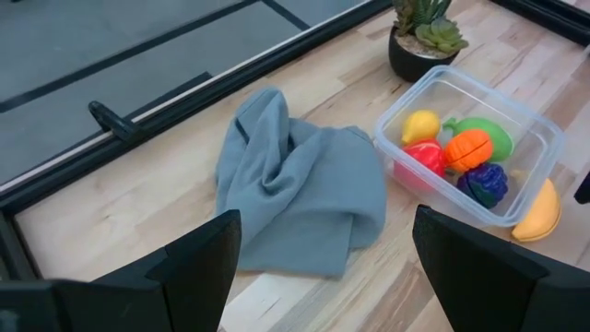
If this photo were printed as a transparency, would the orange toy pumpkin appear on the left or right when viewed face-down?
Left.
Would a small pan to the right move the orange toy pumpkin closer to the edge of the picture?
No.
